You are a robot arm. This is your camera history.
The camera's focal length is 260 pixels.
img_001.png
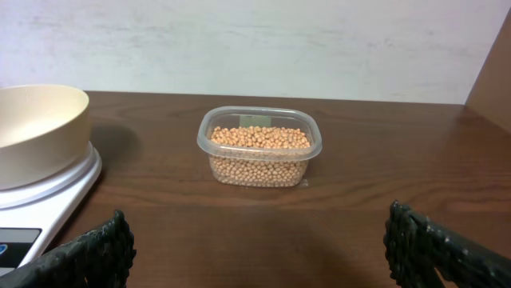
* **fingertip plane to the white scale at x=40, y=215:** 13.9 cm
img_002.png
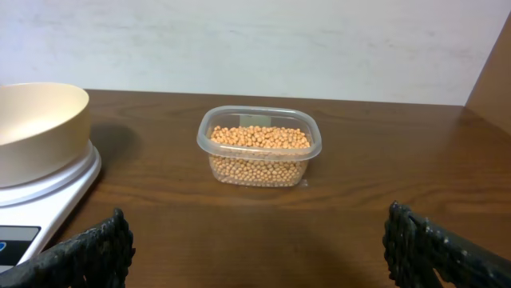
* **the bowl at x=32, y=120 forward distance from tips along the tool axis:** 25.6 cm
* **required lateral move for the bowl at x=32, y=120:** left
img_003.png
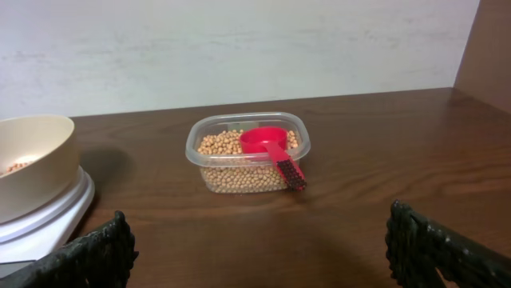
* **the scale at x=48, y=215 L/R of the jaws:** left
